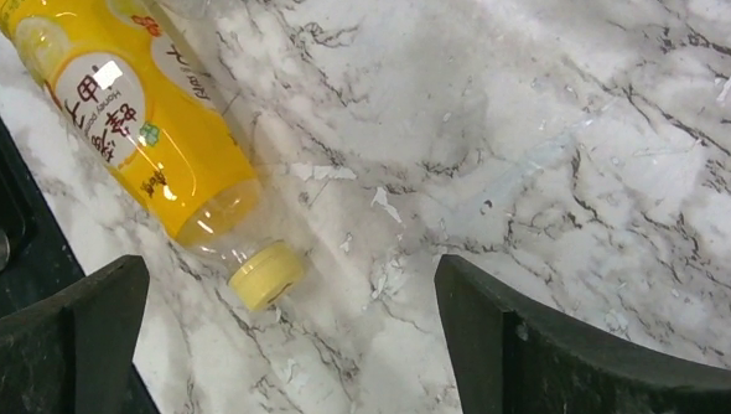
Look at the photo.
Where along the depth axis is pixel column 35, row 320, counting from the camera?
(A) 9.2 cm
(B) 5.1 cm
A

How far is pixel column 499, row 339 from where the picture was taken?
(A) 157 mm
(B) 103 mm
B

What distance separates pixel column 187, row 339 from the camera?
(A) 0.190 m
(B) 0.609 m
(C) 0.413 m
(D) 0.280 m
D

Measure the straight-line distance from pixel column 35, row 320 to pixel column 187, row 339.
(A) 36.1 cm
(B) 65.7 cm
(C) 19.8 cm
C

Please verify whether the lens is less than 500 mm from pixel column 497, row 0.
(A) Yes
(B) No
A

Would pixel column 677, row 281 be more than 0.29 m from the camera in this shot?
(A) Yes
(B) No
B

